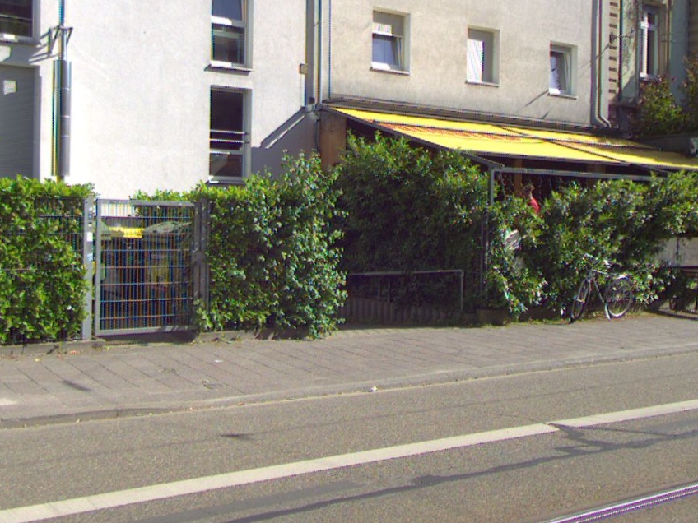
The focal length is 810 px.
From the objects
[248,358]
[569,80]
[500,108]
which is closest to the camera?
[248,358]

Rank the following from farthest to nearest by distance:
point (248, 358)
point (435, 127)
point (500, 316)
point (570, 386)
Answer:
point (435, 127), point (500, 316), point (248, 358), point (570, 386)

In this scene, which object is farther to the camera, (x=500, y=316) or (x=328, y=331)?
(x=500, y=316)

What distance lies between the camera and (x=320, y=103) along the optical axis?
17.4m

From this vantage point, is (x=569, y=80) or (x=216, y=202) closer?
(x=216, y=202)

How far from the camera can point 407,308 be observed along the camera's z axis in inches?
577

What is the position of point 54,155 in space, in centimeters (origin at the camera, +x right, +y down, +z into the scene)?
(-538, -185, 1420)

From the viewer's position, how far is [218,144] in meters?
20.6

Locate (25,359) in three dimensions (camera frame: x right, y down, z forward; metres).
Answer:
(-3.50, 1.03, 8.47)

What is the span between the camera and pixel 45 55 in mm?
14486

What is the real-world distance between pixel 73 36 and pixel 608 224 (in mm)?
10442

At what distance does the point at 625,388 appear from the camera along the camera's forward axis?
8.31 m

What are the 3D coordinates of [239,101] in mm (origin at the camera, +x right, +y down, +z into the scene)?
(-2410, -3348, 17358)

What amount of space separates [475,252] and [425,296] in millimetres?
1353

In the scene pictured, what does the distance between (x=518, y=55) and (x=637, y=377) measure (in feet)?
49.5

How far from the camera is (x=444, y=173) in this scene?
13676 mm

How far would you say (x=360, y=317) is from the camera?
14.9m

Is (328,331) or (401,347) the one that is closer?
(401,347)

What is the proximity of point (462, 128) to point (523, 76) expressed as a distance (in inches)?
209

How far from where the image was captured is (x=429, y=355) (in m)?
10.2

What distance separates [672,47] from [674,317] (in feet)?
51.6

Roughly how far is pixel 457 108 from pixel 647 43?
10.1m

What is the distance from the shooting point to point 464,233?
13655mm
